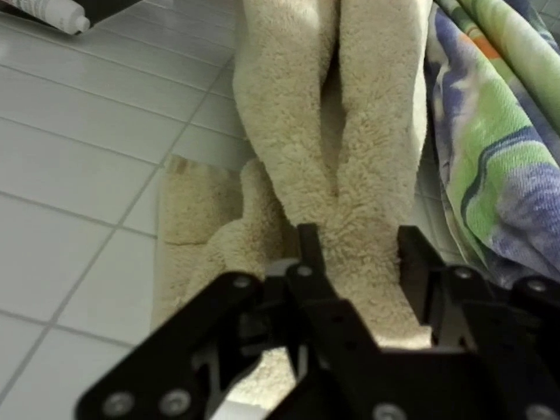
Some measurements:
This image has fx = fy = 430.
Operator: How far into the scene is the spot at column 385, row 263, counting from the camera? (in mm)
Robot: Around 166 mm.
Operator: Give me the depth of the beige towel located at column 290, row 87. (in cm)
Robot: I'd estimate 22.1 cm.
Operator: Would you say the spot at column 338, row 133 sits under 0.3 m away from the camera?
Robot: yes
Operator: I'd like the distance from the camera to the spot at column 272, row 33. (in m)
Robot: 0.254 m or so.
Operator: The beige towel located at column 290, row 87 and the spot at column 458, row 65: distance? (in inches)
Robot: They're about 10.0 in apart.
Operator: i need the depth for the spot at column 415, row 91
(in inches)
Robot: Around 10.0 in.
